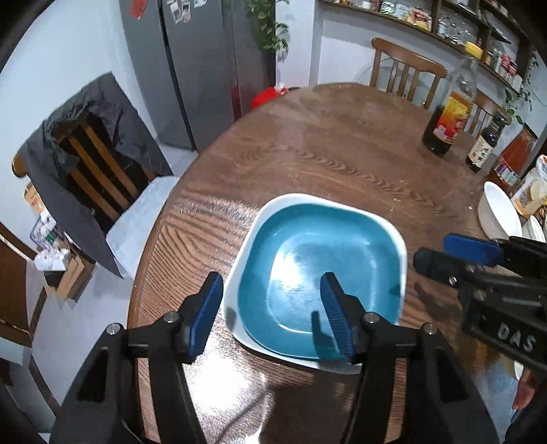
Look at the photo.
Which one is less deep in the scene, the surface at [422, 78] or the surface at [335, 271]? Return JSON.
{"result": "surface at [335, 271]"}
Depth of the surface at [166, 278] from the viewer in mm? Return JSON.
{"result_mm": 188}
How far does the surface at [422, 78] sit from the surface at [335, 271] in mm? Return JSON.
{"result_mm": 1328}
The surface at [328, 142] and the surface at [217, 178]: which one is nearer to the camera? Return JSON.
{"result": "surface at [217, 178]"}
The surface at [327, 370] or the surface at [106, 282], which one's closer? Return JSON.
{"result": "surface at [327, 370]"}
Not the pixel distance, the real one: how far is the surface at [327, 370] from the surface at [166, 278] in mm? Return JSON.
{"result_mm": 169}
